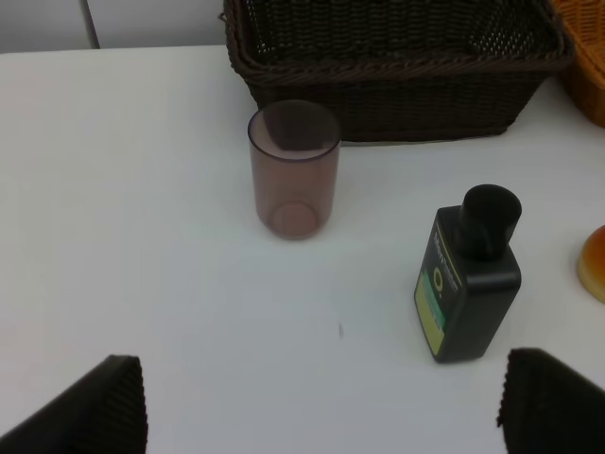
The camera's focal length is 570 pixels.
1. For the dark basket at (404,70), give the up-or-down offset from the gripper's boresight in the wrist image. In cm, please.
1.3 cm up
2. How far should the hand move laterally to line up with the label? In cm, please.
8.4 cm right
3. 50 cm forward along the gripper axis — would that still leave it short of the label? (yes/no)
No
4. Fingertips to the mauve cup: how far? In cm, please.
~33.1 cm
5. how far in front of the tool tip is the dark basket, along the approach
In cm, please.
~37.3 cm
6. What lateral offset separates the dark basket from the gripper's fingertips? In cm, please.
7.7 cm right
